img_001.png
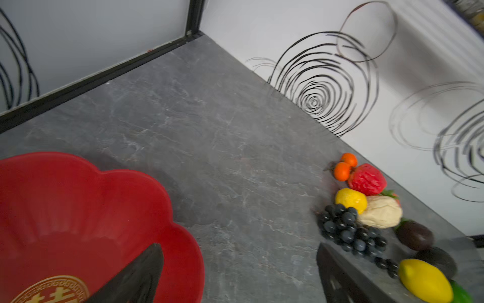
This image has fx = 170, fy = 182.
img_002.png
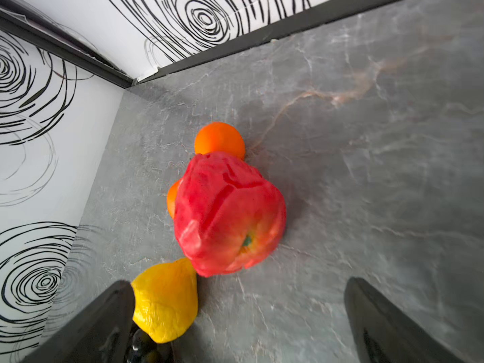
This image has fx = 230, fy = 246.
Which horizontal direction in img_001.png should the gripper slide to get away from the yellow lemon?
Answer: left
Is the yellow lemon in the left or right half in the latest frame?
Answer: left
